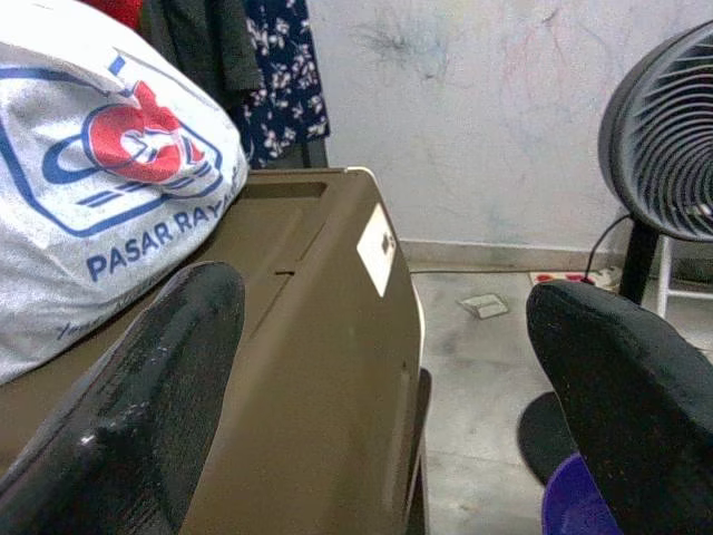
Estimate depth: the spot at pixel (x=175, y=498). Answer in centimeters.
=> 6.8 cm from the camera.
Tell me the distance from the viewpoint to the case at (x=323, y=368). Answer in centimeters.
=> About 27.0 cm from the camera.
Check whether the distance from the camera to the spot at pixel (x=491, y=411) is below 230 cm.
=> yes
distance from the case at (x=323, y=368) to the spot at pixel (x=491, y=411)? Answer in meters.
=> Close to 0.865 m.
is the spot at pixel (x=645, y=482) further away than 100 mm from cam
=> no
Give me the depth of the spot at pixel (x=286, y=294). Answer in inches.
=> It's roughly 10.6 in from the lens.
